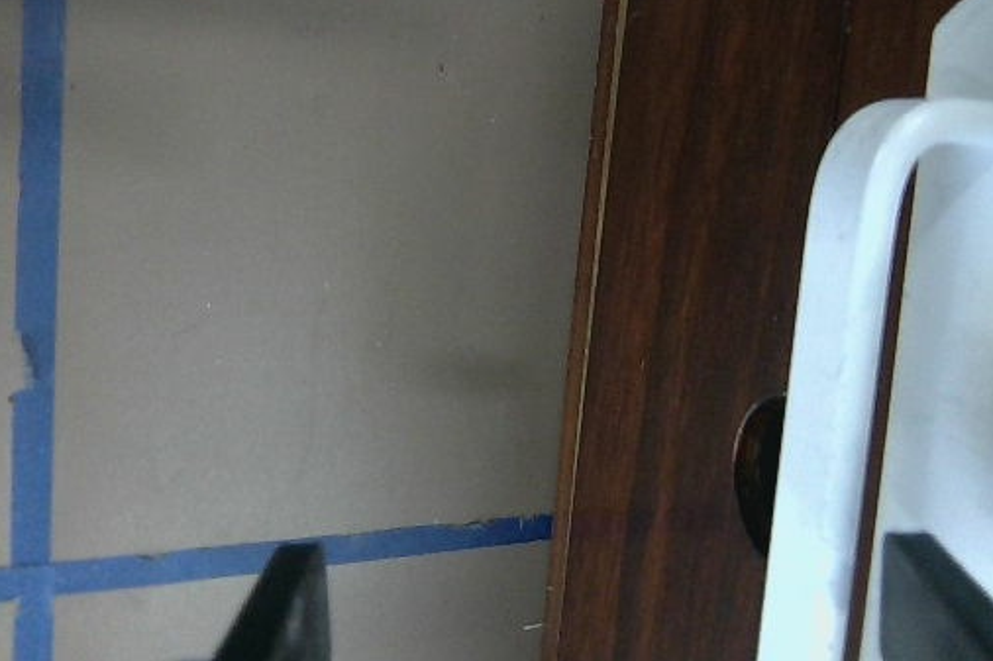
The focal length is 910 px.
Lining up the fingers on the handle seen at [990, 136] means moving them 6.3 cm to the right and 7.4 cm up.
